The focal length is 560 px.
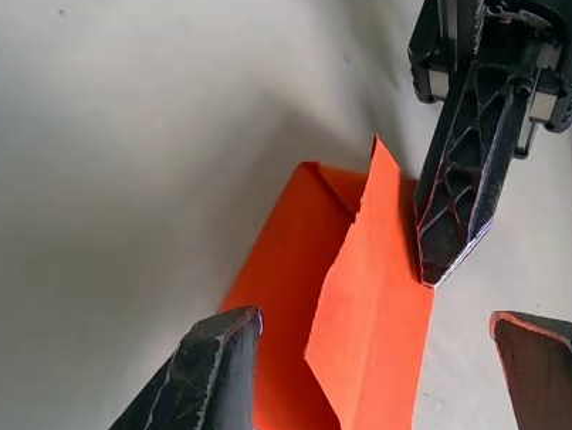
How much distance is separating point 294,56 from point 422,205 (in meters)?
0.061

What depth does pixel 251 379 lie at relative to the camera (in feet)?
0.336

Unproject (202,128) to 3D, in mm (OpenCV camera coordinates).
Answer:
(-18, -19, 129)

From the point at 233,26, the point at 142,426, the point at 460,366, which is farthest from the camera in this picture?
the point at 460,366

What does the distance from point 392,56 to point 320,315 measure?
131 millimetres

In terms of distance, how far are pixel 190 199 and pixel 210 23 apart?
1.92 inches

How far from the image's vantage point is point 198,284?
0.376 ft

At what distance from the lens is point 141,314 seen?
10.1 centimetres

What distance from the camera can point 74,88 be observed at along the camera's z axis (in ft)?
0.353

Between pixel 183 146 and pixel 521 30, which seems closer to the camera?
pixel 183 146

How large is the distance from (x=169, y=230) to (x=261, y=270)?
0.026 meters

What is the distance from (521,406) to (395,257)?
83 mm

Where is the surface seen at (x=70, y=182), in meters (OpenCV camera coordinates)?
(-0.037, -0.005, 0.100)

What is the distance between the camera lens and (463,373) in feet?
0.611

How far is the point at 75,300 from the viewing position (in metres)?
0.093

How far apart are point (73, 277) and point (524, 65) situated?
14.3 centimetres

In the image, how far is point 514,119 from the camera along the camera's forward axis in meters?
0.173

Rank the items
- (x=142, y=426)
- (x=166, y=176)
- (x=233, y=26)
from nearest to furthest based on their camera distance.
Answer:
(x=142, y=426) < (x=166, y=176) < (x=233, y=26)

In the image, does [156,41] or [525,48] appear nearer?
[156,41]

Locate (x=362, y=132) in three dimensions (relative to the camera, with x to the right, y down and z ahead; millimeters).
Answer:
(26, -27, 185)

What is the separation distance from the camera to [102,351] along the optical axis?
0.093 m

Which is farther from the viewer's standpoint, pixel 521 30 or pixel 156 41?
pixel 521 30

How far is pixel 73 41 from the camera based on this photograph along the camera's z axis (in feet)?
0.363
